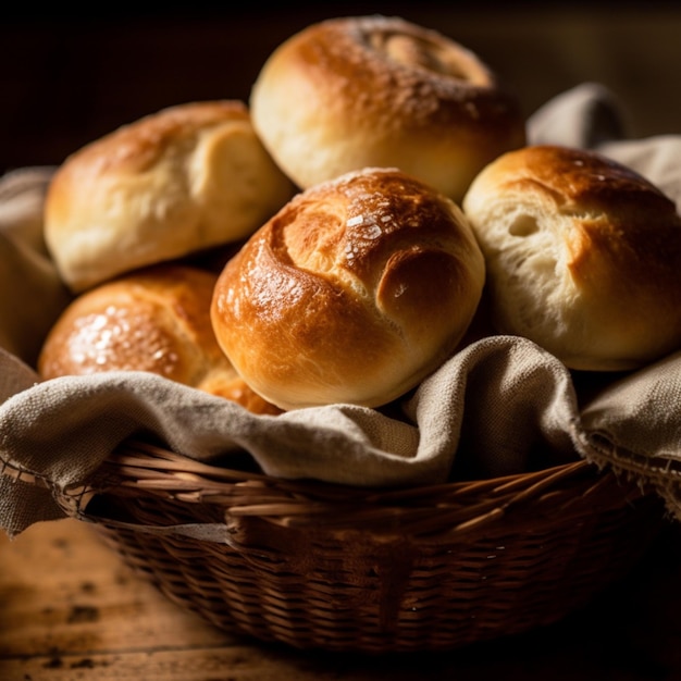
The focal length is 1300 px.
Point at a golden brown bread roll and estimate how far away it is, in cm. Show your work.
Location: (350, 293)
Opposite edges: (231, 358), (468, 225)
Apparent span = √((468 - 231)² + (358 - 225)²) = 272 px
True span ≈ 8.4 cm
Depth = focal length × true span / apparent span = 1300 × 8.4 / 272 = 40.1 cm
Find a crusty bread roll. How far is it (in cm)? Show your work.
Location: (383, 104)
Opposite edges: (252, 89), (522, 120)
Apparent span = √((522 - 252)² + (120 - 89)²) = 272 px
True span ≈ 10.0 cm
Depth = focal length × true span / apparent span = 1300 × 10.0 / 272 = 47.8 cm
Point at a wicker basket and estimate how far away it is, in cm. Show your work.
Location: (371, 547)
Opposite edges: (62, 499), (636, 556)
Apparent span = √((636 - 62)² + (556 - 499)²) = 577 px
True span ≈ 17.2 cm
Depth = focal length × true span / apparent span = 1300 × 17.2 / 577 = 38.8 cm
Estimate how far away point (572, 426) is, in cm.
36.8
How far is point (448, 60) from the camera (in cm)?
53.7
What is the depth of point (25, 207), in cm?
54.9
